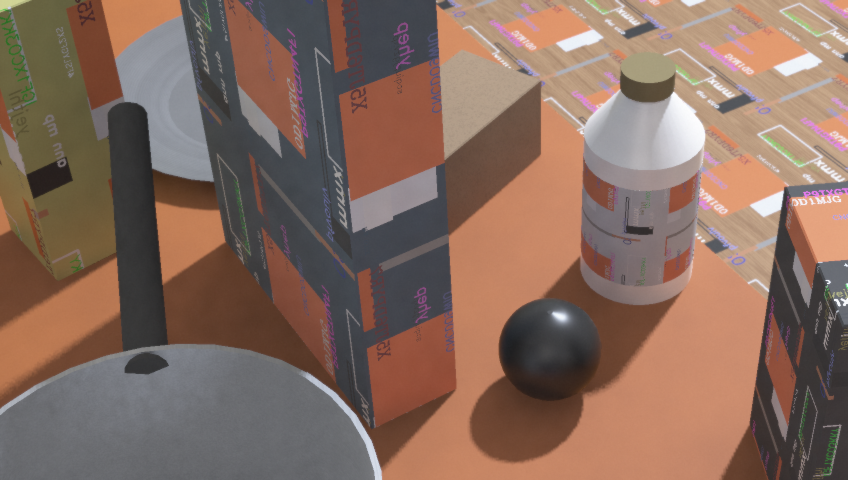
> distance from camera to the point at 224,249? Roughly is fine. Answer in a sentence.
The camera sees the point at 224,249 at a depth of 91cm.
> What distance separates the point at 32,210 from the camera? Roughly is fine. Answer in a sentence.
The depth of the point at 32,210 is 86cm.
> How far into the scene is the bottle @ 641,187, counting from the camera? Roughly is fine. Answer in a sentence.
The scene depth at the bottle @ 641,187 is 79cm.
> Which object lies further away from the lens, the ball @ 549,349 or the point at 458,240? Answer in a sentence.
Depth comparison of the ball @ 549,349 and the point at 458,240: the farther is the point at 458,240.
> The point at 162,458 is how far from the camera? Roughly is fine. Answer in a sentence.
The camera sees the point at 162,458 at a depth of 72cm.
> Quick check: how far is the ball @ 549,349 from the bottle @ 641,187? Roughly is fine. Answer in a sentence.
A string stretched from the ball @ 549,349 to the bottle @ 641,187 would measure 11cm.
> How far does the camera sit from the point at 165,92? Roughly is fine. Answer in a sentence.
The point at 165,92 has a depth from the camera of 103cm.
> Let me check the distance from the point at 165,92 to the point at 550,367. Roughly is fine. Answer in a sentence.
The straight-line distance between the point at 165,92 and the point at 550,367 is 41cm.
